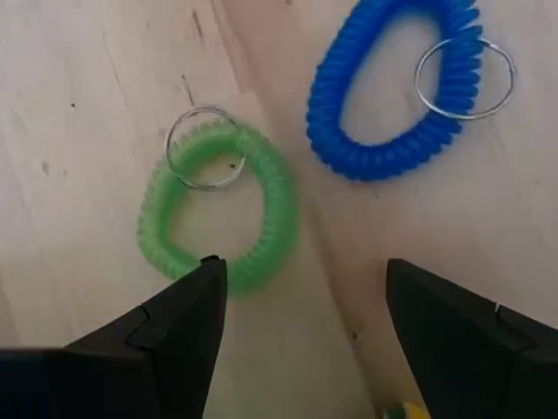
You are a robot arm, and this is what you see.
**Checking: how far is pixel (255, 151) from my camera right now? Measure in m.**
Close to 0.115 m.

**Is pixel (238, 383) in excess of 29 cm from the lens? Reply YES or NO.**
NO

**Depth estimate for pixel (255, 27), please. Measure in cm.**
It's about 11.9 cm away.

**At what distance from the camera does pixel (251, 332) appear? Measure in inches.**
That's 4.7 in.

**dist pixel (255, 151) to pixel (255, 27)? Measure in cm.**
It comes to 4.0 cm.

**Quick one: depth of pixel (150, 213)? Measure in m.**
0.126 m, roughly.

